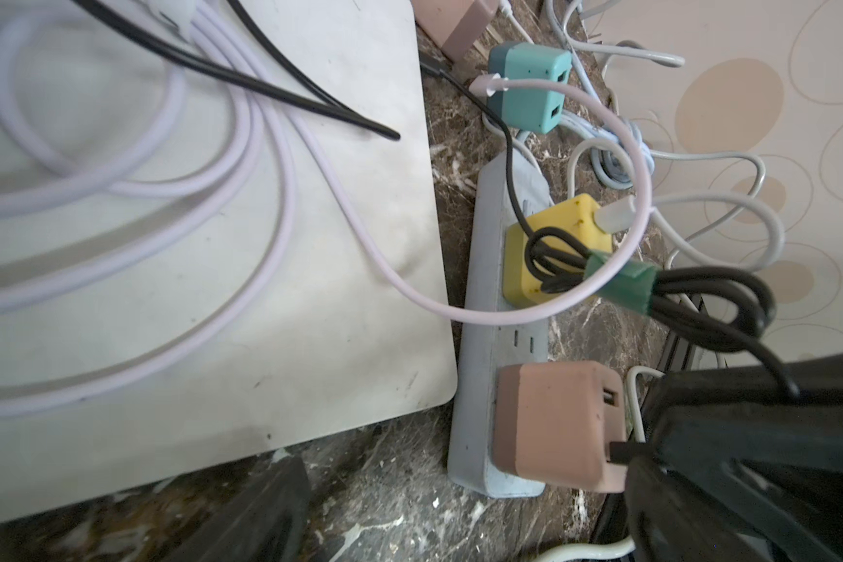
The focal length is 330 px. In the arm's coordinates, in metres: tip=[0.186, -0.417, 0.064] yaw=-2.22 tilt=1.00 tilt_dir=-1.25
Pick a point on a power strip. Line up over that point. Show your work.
Power strip: at (479, 353)
Spot straight below the gripper: (373, 452)
Gap right in the picture ≈ 0.043 m
Gap up in the picture ≈ 0.039 m
Picture right, in the arm's axes = (cos(yaw), sin(yaw)) = (cos(-2.22), sin(-2.22)) = (-0.605, -0.797)
Picture up, in the arm's axes = (-sin(yaw), cos(yaw)) = (0.797, -0.605)
Move = gap right × picture right + gap up × picture up = 0.043 × (-0.605, -0.797) + 0.039 × (0.797, -0.605) = (0.005, -0.058) m
New position = tip + move = (0.186, -0.417) + (0.005, -0.058) = (0.191, -0.475) m
Distance to move = √(0.005² + (-0.058)²) = 0.058 m
Lined up before the move (within 0.02 m)? 0.058 ≥ 0.02, so no
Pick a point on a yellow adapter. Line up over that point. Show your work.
Yellow adapter: at (562, 214)
Spot straight below the gripper: (373, 452)
Gap right in the picture ≈ 0.051 m
Gap up in the picture ≈ 0.094 m
Picture right, in the arm's axes = (cos(yaw), sin(yaw)) = (cos(-2.22), sin(-2.22)) = (-0.605, -0.797)
Picture up, in the arm's axes = (-sin(yaw), cos(yaw)) = (0.797, -0.605)
Move = gap right × picture right + gap up × picture up = 0.051 × (-0.605, -0.797) + 0.094 × (0.797, -0.605) = (0.044, -0.098) m
New position = tip + move = (0.186, -0.417) + (0.044, -0.098) = (0.230, -0.515) m
Distance to move = √(0.044² + (-0.098)²) = 0.107 m
Lined up before the move (within 0.02 m)? 0.107 ≥ 0.02, so no
